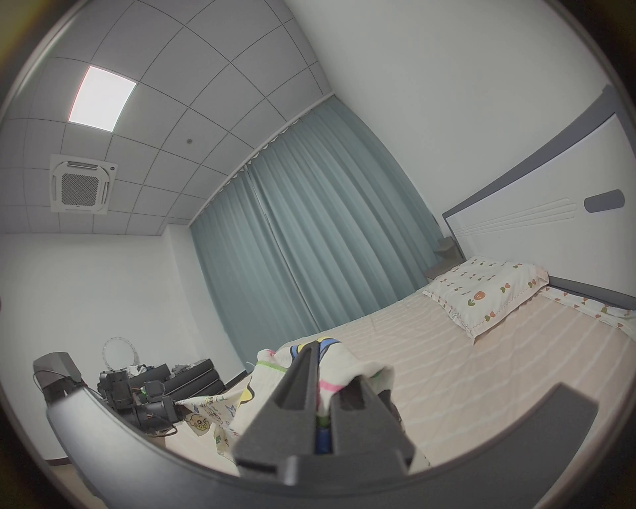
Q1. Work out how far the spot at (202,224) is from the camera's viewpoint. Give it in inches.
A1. I'd say 106.7 inches.

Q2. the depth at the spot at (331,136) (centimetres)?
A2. 181.2 centimetres or so.

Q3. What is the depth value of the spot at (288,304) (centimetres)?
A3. 204.4 centimetres from the camera.

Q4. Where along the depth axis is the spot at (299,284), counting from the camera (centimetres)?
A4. It's roughly 199.9 centimetres from the lens.

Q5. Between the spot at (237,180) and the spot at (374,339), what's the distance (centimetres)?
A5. roughly 269.3 centimetres

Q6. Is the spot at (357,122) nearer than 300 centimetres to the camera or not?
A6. Yep

